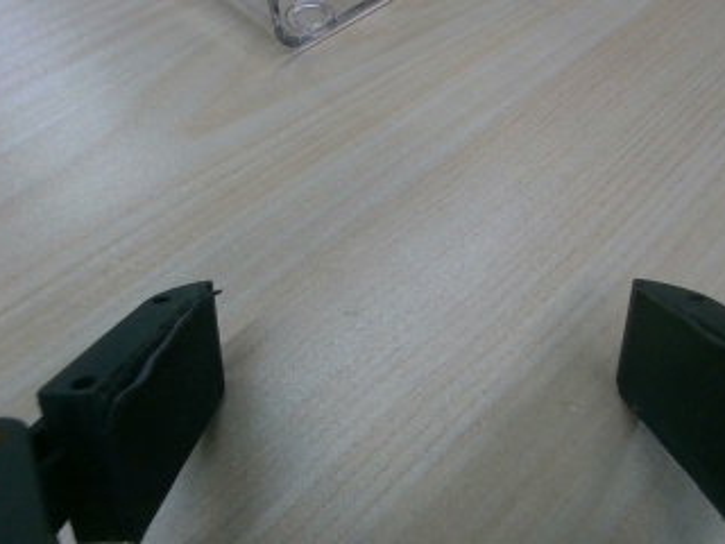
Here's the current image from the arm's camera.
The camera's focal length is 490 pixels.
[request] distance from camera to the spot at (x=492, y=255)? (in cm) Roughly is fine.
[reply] 12 cm.
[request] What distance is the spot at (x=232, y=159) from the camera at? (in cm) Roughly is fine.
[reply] 14 cm.
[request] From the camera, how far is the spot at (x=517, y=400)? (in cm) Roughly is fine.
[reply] 11 cm.
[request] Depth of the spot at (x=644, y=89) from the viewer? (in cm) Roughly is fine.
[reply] 15 cm.
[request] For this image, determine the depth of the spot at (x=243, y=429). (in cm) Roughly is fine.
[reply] 11 cm.
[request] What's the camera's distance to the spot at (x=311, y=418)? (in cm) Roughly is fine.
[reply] 11 cm.
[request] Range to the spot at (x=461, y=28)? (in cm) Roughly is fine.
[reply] 17 cm.
